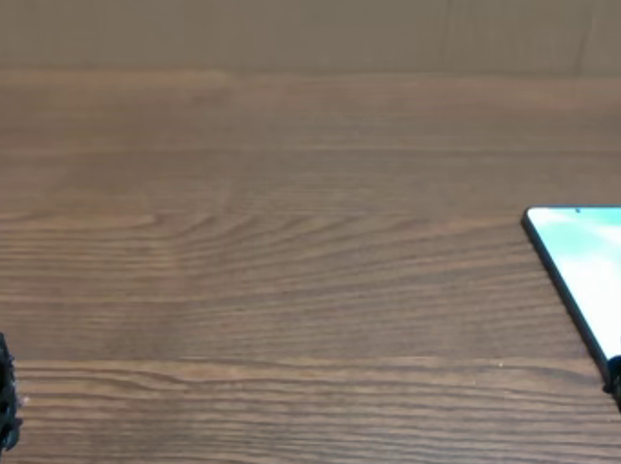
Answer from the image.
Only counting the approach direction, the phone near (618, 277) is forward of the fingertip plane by 20.7 cm.
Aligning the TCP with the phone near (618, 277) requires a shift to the right.
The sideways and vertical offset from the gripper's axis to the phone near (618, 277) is 18.5 cm right and 14.4 cm down.
